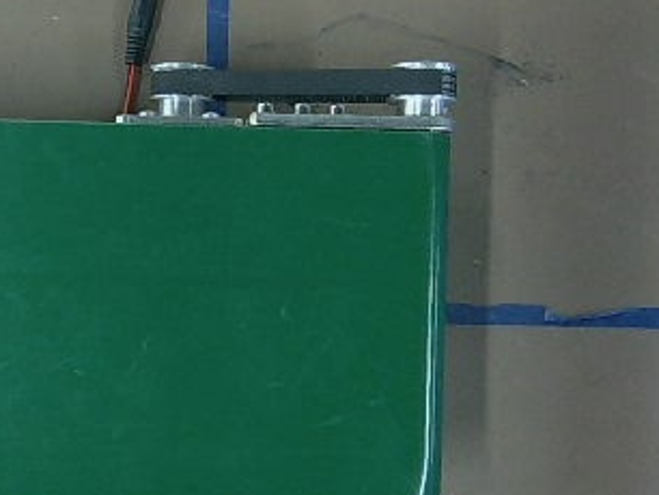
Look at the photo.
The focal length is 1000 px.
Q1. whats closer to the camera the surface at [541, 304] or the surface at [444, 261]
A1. The surface at [444, 261].

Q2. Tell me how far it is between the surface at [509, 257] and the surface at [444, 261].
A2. About 7.9 cm.

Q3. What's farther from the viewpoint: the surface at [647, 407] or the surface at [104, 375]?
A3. The surface at [647, 407].

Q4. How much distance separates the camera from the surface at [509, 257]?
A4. About 46.8 cm.

